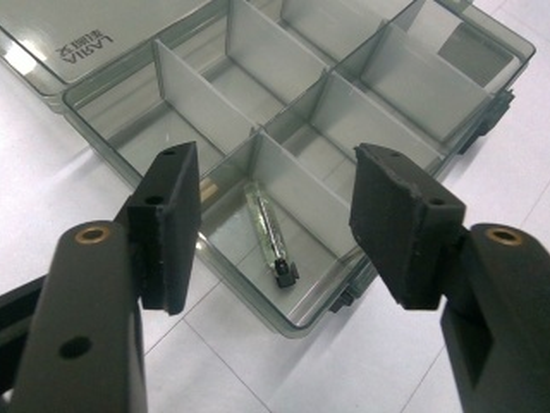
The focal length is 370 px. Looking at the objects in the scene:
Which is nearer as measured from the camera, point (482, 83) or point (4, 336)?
point (4, 336)

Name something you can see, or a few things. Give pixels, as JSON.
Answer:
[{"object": "small glass tube", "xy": [268, 231]}, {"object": "clear grey plastic compartment box", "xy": [301, 129]}]

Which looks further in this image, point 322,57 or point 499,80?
point 322,57

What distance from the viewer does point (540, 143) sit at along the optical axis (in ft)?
0.766

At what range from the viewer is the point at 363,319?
17.2cm

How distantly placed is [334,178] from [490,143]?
0.103 metres

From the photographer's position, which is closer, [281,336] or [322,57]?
[281,336]

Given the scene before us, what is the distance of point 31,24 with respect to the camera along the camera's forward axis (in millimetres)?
201

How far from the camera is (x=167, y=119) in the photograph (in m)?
0.194

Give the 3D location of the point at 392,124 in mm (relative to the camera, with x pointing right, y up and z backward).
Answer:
(52, 36, -168)

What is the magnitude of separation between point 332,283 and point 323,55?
0.460 feet

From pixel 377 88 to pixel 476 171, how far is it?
7.3 cm

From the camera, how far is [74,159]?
17.8 centimetres

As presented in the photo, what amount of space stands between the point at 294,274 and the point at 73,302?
0.118m

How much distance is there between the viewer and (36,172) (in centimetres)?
17.2

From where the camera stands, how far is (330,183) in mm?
196

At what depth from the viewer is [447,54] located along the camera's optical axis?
224 millimetres

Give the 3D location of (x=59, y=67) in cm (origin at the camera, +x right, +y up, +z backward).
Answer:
(-10.5, 6.7, -17.4)
